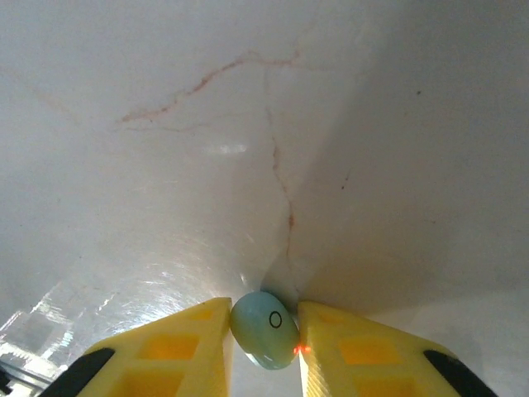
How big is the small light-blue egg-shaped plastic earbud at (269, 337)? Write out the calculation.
True size ≈ 2.1 cm
Endpoints: (242, 298), (289, 364)
Apparent size = √((289 − 242)² + (364 − 298)²) = 81 px
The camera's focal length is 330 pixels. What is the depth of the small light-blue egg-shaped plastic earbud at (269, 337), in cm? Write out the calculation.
Distance = focal length × true size ÷ apparent size = 330 × 2.1 ÷ 81 = 8.6 cm
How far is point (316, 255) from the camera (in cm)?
7.5
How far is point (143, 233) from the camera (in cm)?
9.4
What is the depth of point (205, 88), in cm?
6.0
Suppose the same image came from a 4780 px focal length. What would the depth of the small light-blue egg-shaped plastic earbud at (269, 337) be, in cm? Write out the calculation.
Distance = focal length × true size ÷ apparent size = 4780 × 2.1 ÷ 81 = 123.9 cm
